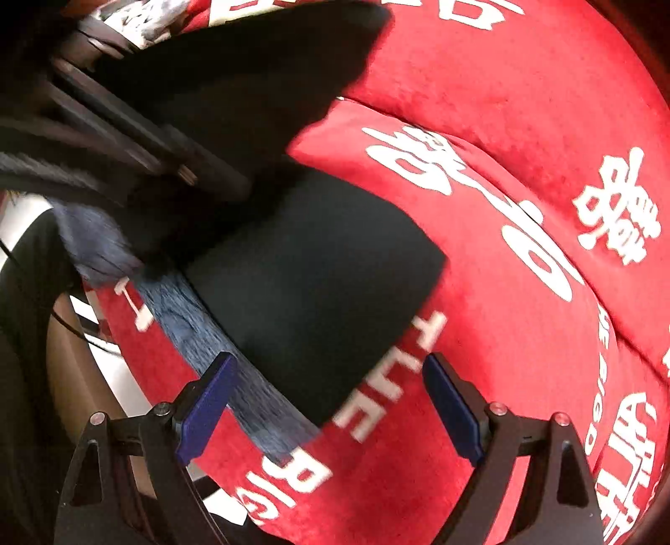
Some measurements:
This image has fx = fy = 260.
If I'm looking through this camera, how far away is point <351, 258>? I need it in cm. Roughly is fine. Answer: 19
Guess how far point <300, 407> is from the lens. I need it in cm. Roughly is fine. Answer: 15
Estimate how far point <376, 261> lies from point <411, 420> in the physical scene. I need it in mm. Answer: 117
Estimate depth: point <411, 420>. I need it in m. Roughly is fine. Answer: 0.15
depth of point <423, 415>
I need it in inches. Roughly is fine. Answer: 6
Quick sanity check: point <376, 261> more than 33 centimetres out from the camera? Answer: no
